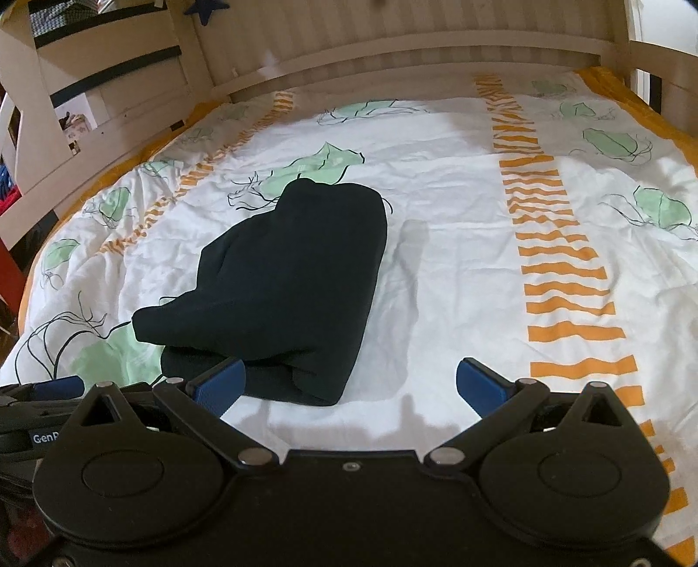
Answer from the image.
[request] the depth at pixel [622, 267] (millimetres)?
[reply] 242 millimetres
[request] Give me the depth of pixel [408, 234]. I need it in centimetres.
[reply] 37.3 centimetres
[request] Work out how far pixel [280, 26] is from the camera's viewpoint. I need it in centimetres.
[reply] 102.4 centimetres
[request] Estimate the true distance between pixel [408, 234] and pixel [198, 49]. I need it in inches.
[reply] 60.4 inches
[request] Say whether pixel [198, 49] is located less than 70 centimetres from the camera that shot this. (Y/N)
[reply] N
